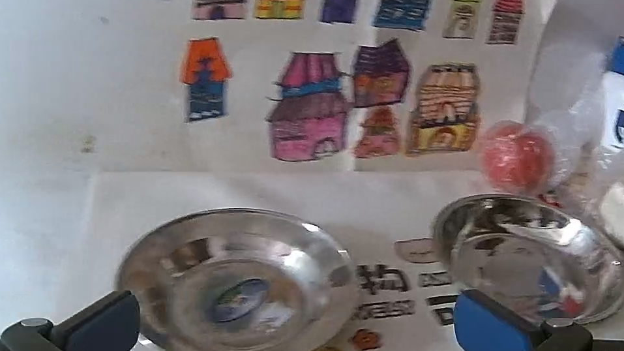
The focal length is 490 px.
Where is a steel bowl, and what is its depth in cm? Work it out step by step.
Pixel: (227, 288)
Edge pixels: (128, 289), (358, 289)
Size in pixels = 358 - 128 = 230 px
Real size ≈ 15.4 cm
Distance = focal length · real size / size in pixels = 490 · 15.4 / 230 = 32.8 cm
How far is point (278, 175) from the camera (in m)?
0.49
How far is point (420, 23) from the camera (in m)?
0.45
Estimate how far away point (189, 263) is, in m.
0.35
